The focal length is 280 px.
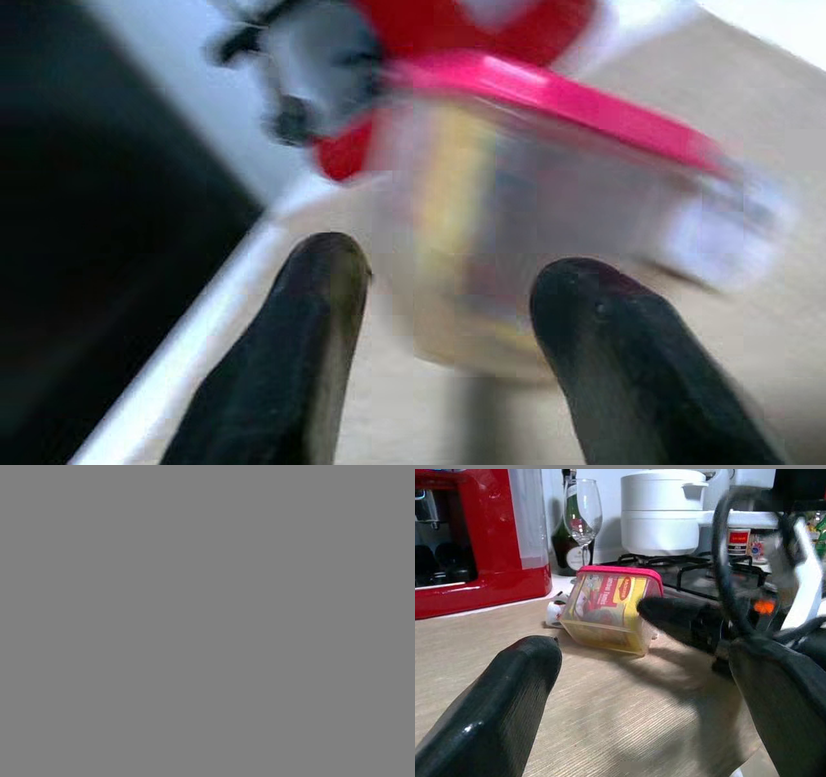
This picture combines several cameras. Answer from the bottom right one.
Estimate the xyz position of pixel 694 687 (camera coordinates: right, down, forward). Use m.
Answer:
(0.060, 0.052, 0.223)

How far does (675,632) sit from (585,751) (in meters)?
0.106

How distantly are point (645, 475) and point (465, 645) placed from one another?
461 millimetres

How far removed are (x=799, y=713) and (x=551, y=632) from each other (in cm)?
28.6

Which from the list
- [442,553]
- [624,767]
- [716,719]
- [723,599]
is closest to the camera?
[723,599]

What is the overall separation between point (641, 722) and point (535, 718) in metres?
0.122

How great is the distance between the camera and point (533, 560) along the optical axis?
17.93 inches

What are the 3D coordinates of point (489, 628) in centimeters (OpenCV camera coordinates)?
(-16.5, 0.7, 34.6)

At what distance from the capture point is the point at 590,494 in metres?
0.573

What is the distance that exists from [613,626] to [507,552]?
10.58 inches

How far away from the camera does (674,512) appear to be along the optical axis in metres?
0.565

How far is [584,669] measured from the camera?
24.6 centimetres

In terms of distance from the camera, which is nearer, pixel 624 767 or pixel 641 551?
pixel 624 767

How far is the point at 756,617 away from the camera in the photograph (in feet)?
0.584

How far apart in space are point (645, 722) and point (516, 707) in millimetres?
138

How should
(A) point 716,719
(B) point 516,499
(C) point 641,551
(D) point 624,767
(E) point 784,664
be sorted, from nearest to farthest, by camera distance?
(E) point 784,664, (D) point 624,767, (A) point 716,719, (B) point 516,499, (C) point 641,551

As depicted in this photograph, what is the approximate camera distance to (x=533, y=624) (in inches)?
13.87

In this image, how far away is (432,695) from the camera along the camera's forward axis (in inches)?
8.56

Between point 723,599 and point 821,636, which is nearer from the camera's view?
point 723,599

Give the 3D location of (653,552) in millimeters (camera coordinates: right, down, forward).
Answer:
(71, -154, 597)

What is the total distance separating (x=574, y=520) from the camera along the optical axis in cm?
56.5

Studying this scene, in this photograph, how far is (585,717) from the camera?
18.9cm

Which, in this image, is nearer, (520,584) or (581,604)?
(581,604)
